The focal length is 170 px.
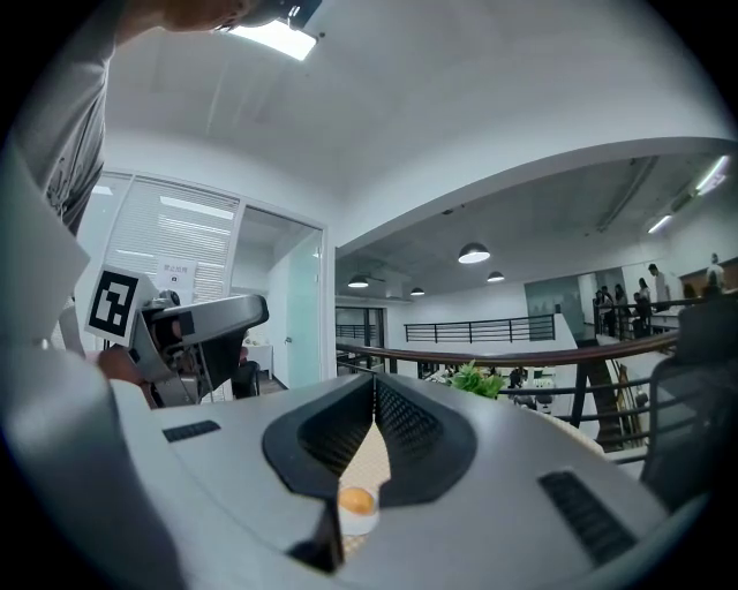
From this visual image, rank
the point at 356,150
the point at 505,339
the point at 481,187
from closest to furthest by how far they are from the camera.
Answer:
1. the point at 481,187
2. the point at 356,150
3. the point at 505,339

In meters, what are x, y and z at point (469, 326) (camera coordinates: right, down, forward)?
(3.697, 1.375, 6.122)

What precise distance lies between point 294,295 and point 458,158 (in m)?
2.434

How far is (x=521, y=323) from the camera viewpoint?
4996 mm

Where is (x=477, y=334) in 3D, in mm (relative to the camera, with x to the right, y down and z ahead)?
(4025, 1693, 6030)

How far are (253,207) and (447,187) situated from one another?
1.786m

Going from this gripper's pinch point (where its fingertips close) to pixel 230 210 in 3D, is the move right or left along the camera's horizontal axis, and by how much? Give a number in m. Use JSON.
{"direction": "left", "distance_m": 1.317}

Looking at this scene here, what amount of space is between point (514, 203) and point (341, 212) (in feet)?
11.985

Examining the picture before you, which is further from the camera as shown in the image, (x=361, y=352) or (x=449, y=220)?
(x=449, y=220)

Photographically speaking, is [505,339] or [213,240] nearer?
[213,240]

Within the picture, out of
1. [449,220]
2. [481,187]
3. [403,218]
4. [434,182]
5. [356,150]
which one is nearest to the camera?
[481,187]

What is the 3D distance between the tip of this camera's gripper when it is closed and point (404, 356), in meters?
1.365

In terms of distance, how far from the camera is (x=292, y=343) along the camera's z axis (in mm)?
2252

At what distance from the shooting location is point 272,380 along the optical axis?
3.174 metres

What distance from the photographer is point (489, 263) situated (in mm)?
5541

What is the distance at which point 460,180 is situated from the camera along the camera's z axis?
1090 mm

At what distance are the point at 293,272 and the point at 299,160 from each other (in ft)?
5.064

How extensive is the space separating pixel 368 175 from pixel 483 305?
6.143 meters

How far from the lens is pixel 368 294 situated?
5.598m

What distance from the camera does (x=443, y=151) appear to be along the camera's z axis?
47.50 inches

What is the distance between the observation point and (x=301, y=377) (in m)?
2.006

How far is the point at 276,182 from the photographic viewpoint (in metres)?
1.613

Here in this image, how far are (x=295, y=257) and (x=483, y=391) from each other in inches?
102.85

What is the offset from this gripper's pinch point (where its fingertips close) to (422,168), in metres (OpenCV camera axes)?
(0.449, -1.156, 1.244)

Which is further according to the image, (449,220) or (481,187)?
(449,220)

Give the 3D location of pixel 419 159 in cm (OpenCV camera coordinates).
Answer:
(43.0, -124.3, 138.8)

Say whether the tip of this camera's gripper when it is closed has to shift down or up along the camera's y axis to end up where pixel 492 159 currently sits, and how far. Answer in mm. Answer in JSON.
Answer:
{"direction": "up", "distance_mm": 984}
